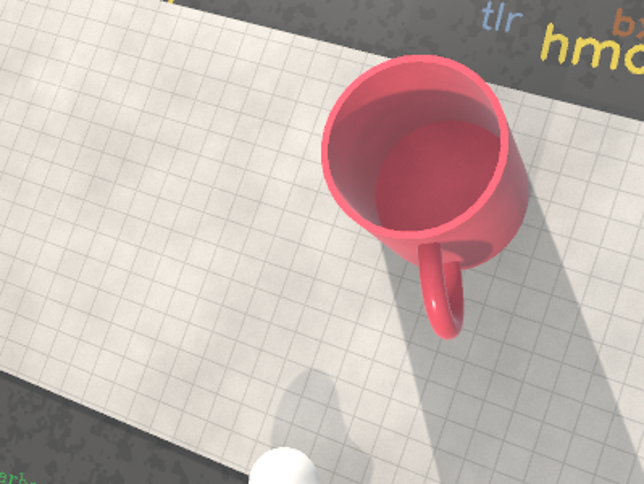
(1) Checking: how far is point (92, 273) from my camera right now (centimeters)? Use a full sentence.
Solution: Point (92, 273) sits 52.0 cm from the camera.
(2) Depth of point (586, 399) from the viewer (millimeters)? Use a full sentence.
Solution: The distance from the camera to point (586, 399) is 434 mm.
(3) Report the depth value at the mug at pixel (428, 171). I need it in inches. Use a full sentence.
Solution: The mug at pixel (428, 171) sits 18.5 in from the camera.
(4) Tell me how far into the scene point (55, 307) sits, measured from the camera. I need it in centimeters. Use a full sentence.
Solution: Point (55, 307) lies at roughly 52.3 cm from the camera.
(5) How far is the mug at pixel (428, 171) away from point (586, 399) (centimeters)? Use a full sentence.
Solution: Between the mug at pixel (428, 171) and point (586, 399), the distance is 12.9 cm.
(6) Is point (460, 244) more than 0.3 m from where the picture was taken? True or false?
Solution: True
